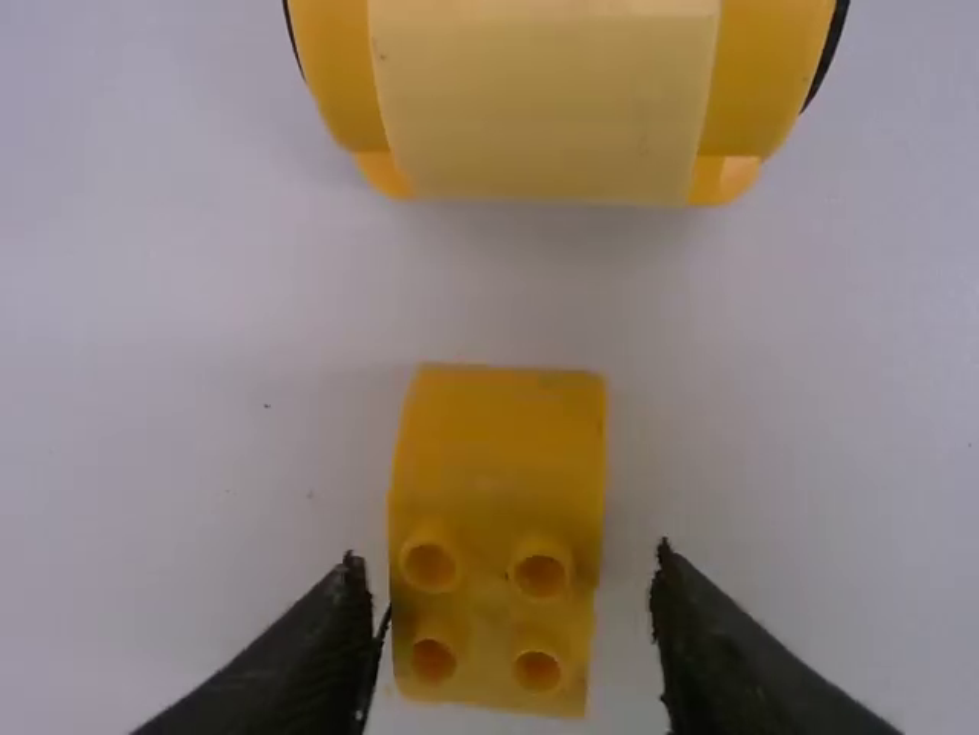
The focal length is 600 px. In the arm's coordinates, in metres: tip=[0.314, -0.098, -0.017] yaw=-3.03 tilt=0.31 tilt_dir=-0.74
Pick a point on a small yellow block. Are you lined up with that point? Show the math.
Small yellow block: at (497, 529)
Spot straight below the gripper: (505, 590)
Error right in the image ≈ 0.002 m
Error up in the image ≈ 0.015 m
Image right, in the arm's axes = (cos(yaw), sin(yaw)) = (cos(-3.03), sin(-3.03)) = (-0.994, -0.111)
Image up, in the arm's axes = (-sin(yaw), cos(yaw)) = (0.111, -0.994)
Move = error right * image right + error up * image up = 0.002 * (-0.994, -0.111) + 0.015 * (0.111, -0.994) = (0.000, -0.015) m
Target = tip + move = (0.314, -0.098) + (0.000, -0.015) = (0.314, -0.113) m
Length of the move = sqrt(0.000^2 + (-0.015)^2) = 0.015 m
Lined up (within 0.02 m)? 0.015 < 0.02, so yes
